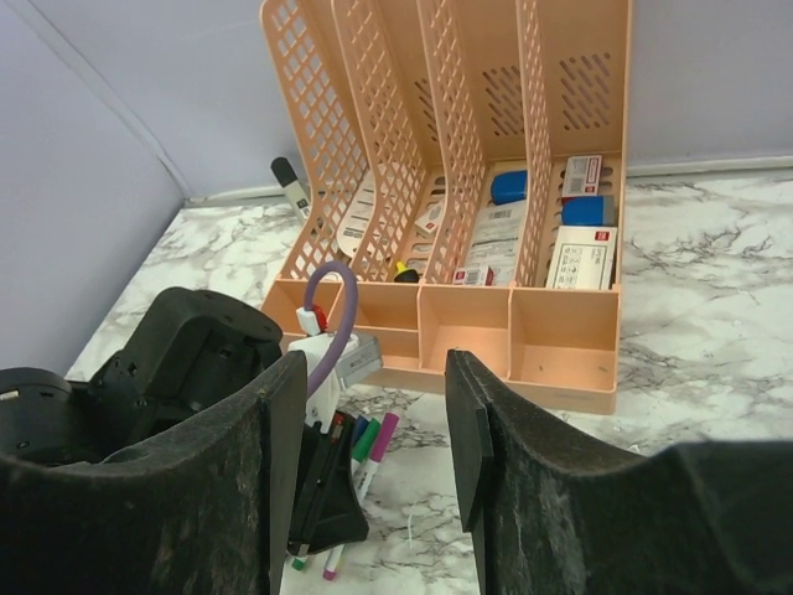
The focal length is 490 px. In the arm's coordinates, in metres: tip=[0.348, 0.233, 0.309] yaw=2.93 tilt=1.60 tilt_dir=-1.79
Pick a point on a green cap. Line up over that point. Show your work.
Green cap: pixel (364, 443)
Where the gripper would land: (512, 571)
Gap right in the image ~ -0.113 m
Gap up in the image ~ 0.113 m
Image right, in the arm's axes = (cos(yaw), sin(yaw)) = (cos(2.93), sin(2.93)) = (-0.978, 0.210)
Image up, in the arm's axes = (-sin(yaw), cos(yaw)) = (-0.210, -0.978)
Move = gap right * image right + gap up * image up = -0.113 * (-0.978, 0.210) + 0.113 * (-0.210, -0.978) = (0.087, -0.134) m
Target = tip + move = (0.348, 0.233) + (0.087, -0.134) = (0.435, 0.099) m
Distance to move = sqrt(0.087**2 + (-0.134)**2) = 0.160 m
Lined up before the move (within 0.02 m)? 0.160 >= 0.02, so no
